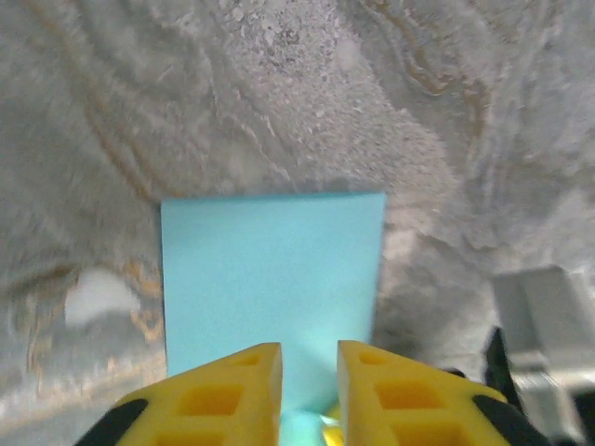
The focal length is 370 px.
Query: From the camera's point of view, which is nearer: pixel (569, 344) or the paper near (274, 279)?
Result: Of pixel (569, 344) and the paper near (274, 279), the camera is closer to pixel (569, 344).
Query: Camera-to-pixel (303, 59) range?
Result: The picture puts pixel (303, 59) at a depth of 137 mm.
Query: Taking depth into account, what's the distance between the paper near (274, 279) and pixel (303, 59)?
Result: The distance of the paper near (274, 279) from pixel (303, 59) is about 86 mm.
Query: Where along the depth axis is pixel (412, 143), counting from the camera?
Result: The estimated depth of pixel (412, 143) from the camera is 177 mm.
